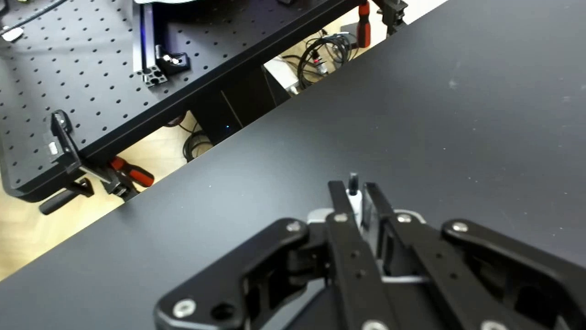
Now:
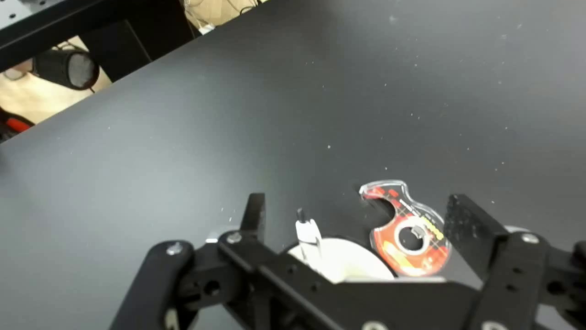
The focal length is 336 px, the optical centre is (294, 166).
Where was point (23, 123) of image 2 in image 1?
[142, 174]
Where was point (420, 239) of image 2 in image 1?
hidden
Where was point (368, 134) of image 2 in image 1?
[429, 196]
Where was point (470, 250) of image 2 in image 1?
on the gripper
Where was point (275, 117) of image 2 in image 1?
[344, 179]
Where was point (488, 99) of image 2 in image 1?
[549, 163]
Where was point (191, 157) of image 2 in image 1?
[274, 213]
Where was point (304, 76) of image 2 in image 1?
[370, 141]
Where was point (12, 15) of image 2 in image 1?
[145, 103]
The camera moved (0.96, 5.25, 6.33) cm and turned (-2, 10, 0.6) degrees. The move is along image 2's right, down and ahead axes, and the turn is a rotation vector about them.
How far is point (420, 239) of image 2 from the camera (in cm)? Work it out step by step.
In image 1: hidden, so can't triangulate
Depth by eye ≈ 29.9 cm
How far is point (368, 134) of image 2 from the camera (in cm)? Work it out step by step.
In image 1: (429, 196)
Lens distortion: small
With the camera's turn undone = (429, 196) rotated by (2, -10, -0.6) degrees = (365, 182)
Parallax in y = 182 - 134 = 48 px
Pixels from centre = 182 - 166 = 16 px
Depth = (focal length × move down - pixels from centre × move ahead) / parallax = (336 × 5.25 - 16 × 6.33) / 48 = (1764 - 101.28) / 48 = 1662.72 / 48 = 34.6 cm
